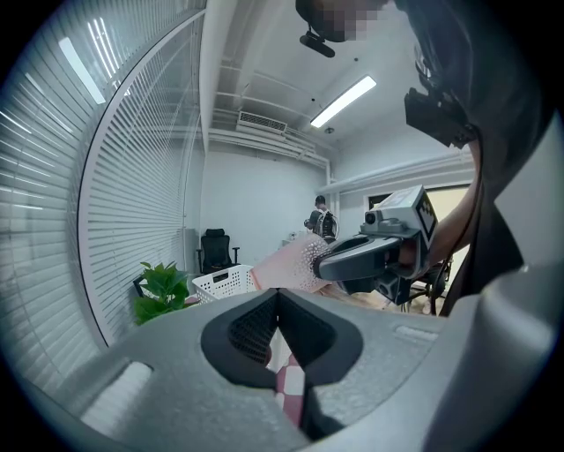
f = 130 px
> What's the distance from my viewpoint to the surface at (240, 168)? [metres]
2.656 metres.
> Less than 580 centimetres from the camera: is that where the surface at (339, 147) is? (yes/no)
Yes.
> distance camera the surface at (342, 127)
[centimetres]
I'd say 249.2 centimetres.
